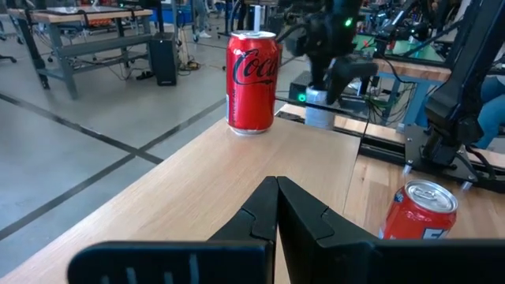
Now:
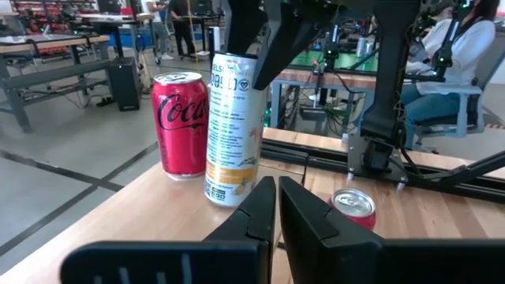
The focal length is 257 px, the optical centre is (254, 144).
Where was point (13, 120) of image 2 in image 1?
[63, 86]
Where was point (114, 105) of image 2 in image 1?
[152, 79]
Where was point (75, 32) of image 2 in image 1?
[121, 5]
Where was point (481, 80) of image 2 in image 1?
out of view
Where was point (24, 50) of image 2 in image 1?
[76, 20]
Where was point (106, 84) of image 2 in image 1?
[146, 58]
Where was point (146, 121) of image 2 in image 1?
[182, 96]
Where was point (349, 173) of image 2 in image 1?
[407, 165]
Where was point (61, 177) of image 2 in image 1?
[103, 143]
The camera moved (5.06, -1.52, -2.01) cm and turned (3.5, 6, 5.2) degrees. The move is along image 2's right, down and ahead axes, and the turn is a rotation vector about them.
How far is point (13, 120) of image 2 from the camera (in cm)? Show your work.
Match in image 1: (63, 86)
Lens distortion: small
Corrected for the turn = (63, 86) rotated by (-3.5, -6, -5.2) degrees = (16, 118)
Parallax in x = 16 - 13 = 3 px, too small to triangulate
Estimated depth ≈ 286.1 cm
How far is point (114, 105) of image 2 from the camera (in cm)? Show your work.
Match in image 1: (152, 79)
Lens distortion: small
Corrected for the turn = (152, 79) rotated by (-3.5, -6, -5.2) degrees = (116, 104)
Parallax in x = 116 - 114 = 2 px, too small to triangulate
Estimated depth ≈ 340.6 cm
